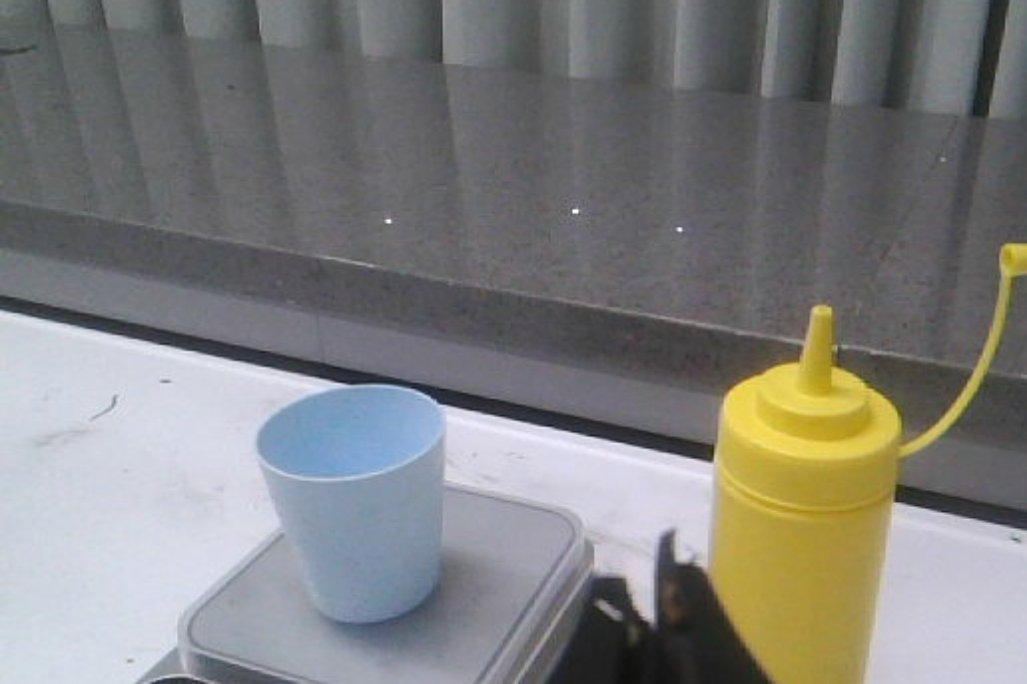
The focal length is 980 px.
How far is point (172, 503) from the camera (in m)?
0.56
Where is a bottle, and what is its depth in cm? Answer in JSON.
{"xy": [808, 451], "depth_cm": 30.9}
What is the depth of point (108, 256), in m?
0.72
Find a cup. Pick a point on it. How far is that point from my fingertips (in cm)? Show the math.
Where the fingertips would meet: pixel (657, 649), depth ≈ 11.7 cm
Cup: pixel (347, 453), depth ≈ 42.7 cm
Forward = object depth - fingertip depth = 42.7 - 11.7 = 31.0 cm
Right of the fingertips ≈ -12.6 cm
Down from the fingertips ≈ 0.0 cm
Distance = √(forward² + right² + down²) = √(31.0² + (-12.6)² + 0.0²) = 33.5 cm
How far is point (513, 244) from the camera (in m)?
0.68
